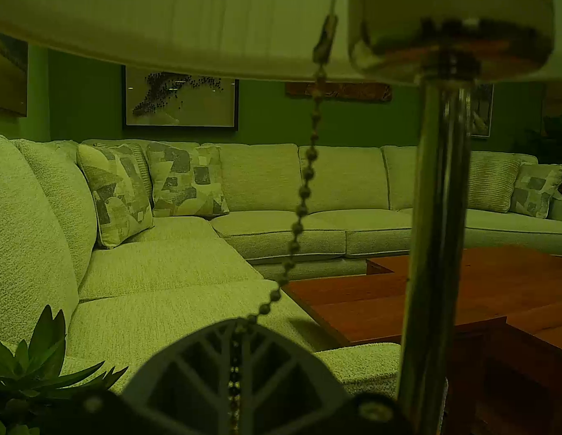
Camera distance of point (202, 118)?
266.1 centimeters

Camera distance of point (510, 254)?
179.7 centimeters

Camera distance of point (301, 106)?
288.8 centimeters

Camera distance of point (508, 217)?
256.2 centimeters

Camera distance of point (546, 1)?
7.2 centimeters

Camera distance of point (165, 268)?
127.7 centimeters

